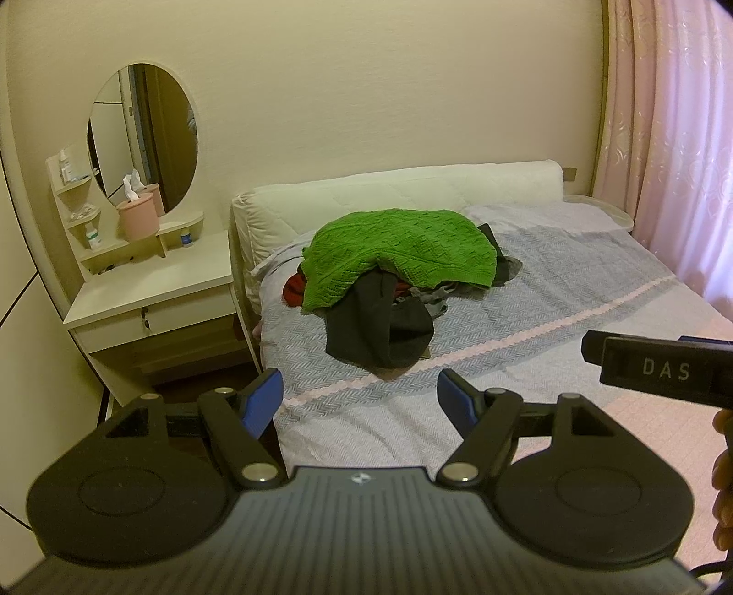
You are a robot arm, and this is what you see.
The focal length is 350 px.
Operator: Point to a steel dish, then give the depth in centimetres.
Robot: I can't answer that: there isn't a steel dish in the photo.
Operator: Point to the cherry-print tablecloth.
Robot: I can't answer that: there isn't a cherry-print tablecloth in the photo.
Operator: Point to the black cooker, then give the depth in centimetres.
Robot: I don't see the black cooker anywhere in the frame.
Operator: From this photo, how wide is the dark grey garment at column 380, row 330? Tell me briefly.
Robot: Something like 20.3 cm.
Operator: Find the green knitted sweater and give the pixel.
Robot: column 398, row 252
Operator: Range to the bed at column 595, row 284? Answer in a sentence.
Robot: It's 92.9 cm away.
